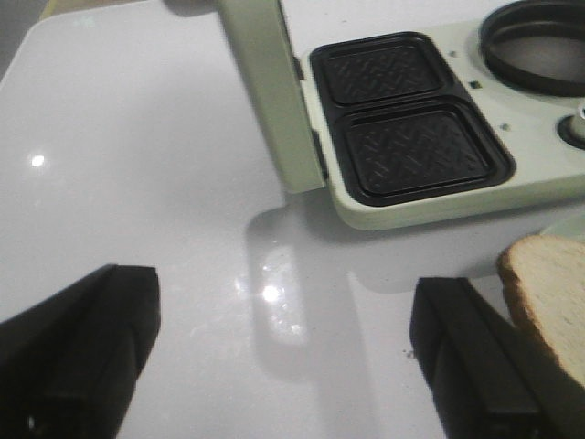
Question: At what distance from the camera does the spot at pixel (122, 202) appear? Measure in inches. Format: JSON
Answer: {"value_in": 18.6}

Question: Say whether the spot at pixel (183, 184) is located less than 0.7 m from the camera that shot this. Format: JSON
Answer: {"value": true}

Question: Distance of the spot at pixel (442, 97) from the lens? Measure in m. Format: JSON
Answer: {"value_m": 0.434}

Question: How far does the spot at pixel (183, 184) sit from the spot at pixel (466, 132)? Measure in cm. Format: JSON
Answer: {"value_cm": 28.8}

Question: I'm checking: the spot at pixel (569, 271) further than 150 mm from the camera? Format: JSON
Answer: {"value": true}

